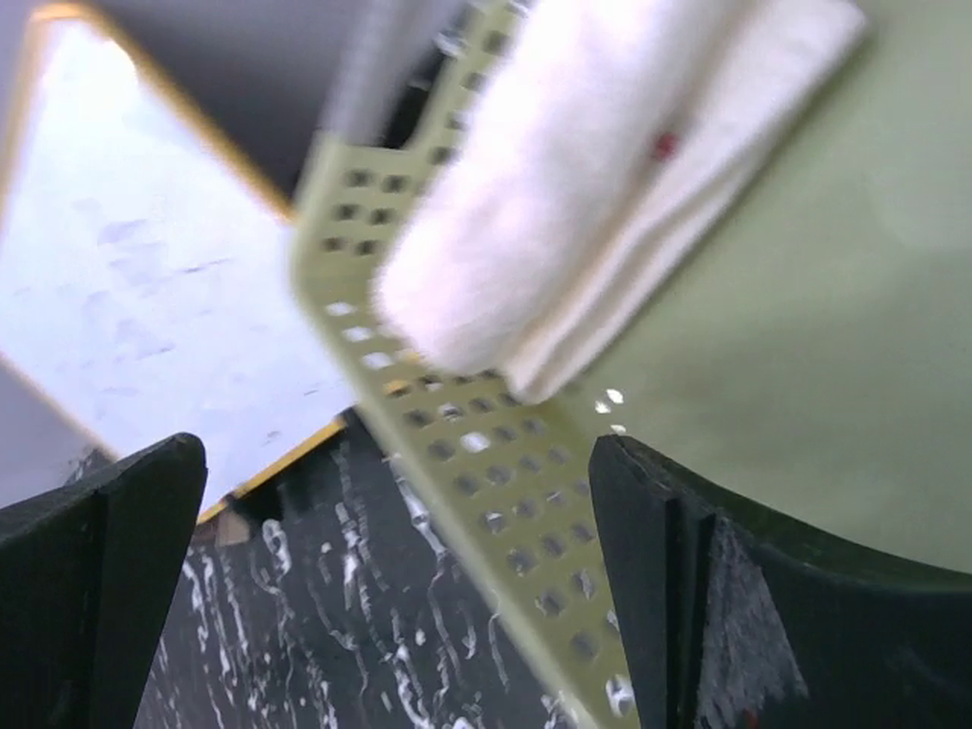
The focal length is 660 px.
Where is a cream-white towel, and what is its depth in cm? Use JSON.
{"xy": [599, 72], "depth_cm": 18.7}
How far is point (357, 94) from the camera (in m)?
0.221
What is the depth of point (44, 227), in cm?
34.6
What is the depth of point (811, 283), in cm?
19.2
